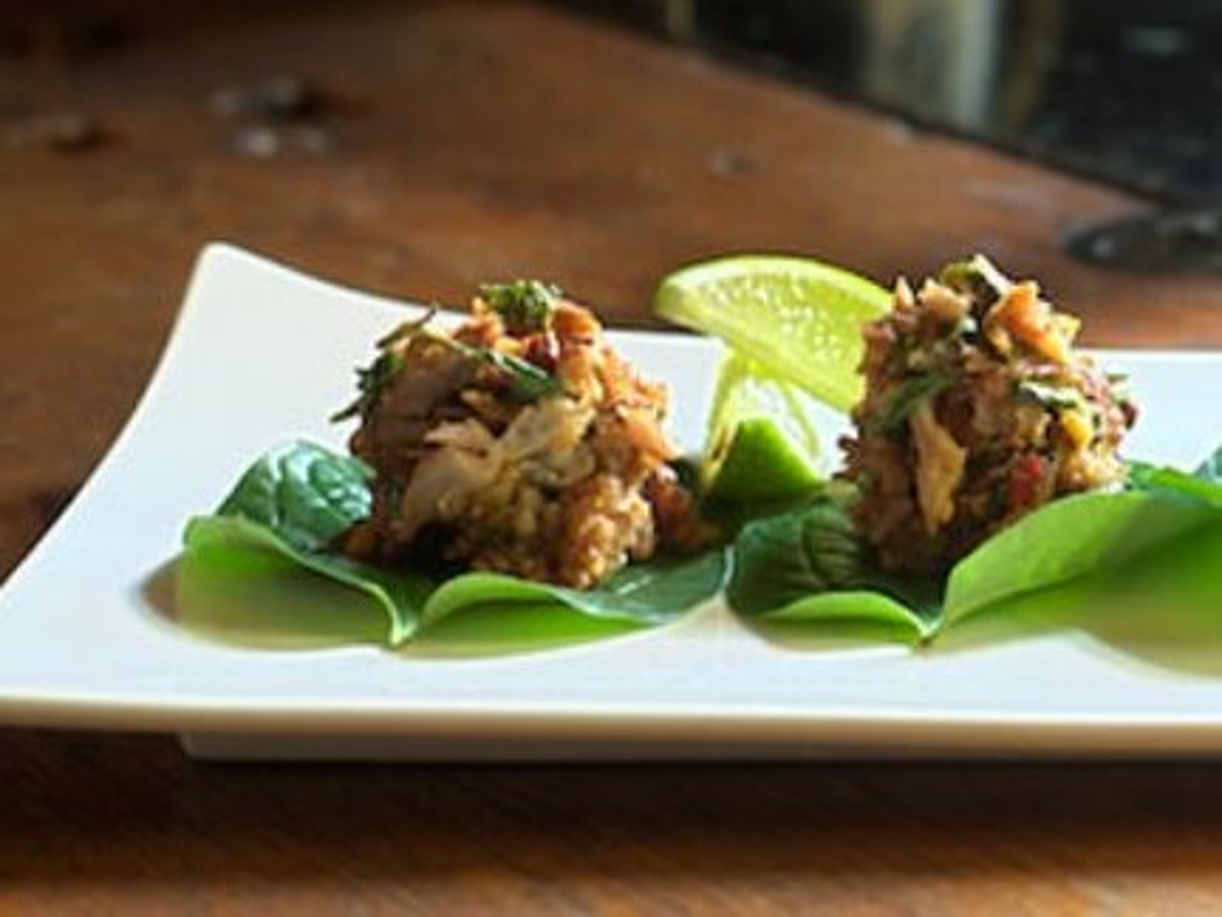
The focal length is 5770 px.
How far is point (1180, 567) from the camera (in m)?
0.760
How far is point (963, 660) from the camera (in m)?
0.740
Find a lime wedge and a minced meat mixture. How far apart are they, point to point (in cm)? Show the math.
Lime wedge: pixel (782, 318), depth ~ 82.8 cm
Minced meat mixture: pixel (516, 445), depth ~ 76.2 cm
Gap across the image ~ 3.3 cm
Depth gap = 82.8 - 76.2 = 6.6 cm
Straight-line distance = sqrt(gap across the image**2 + depth gap**2) = sqrt(3.3**2 + 6.6**2) = 7.4 cm
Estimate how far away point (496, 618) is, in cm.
75.3
